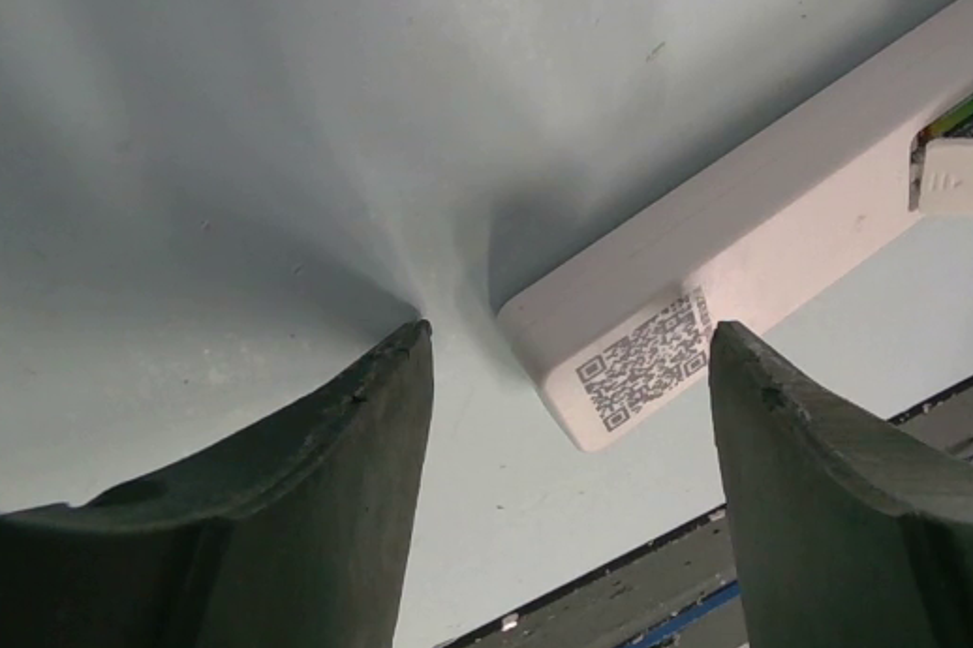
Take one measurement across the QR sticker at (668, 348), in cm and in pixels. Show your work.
Real size: about 2.8 cm
Endpoints: (592, 401), (711, 319)
Apparent size = sqrt((711 - 592)^2 + (401 - 319)^2) = 145 px
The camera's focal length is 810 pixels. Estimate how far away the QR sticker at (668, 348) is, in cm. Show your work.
Depth = focal length * real size / apparent size = 810 * 2.8 / 145 = 15.6 cm
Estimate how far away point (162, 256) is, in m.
0.116
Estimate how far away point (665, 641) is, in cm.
30.1
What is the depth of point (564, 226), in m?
0.155
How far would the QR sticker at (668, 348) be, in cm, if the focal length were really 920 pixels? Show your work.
Depth = focal length * real size / apparent size = 920 * 2.8 / 145 = 17.8 cm
